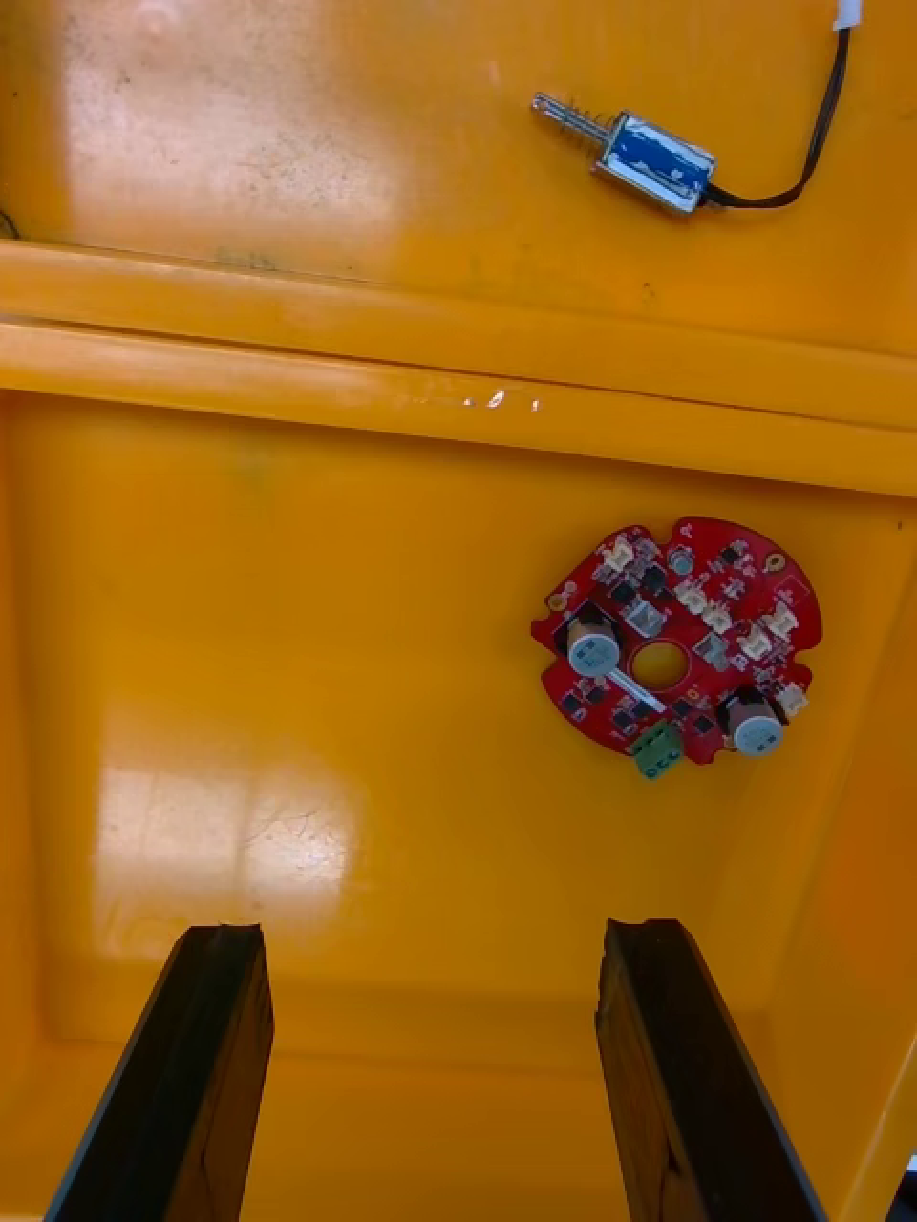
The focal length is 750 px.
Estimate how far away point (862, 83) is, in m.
0.208
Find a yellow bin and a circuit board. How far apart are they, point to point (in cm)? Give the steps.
Yellow bin: at (300, 401), depth ≈ 17.1 cm
Circuit board: at (734, 613), depth ≈ 24.2 cm
Offset in the image plane ≈ 13.6 cm
Depth offset = 24.2 - 17.1 = 7.1 cm
Total distance = √(offset in the image plane² + depth offset²) = √(13.6² + 7.1²) = 15.3 cm
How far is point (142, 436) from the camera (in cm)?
23.5
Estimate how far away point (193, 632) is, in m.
0.257
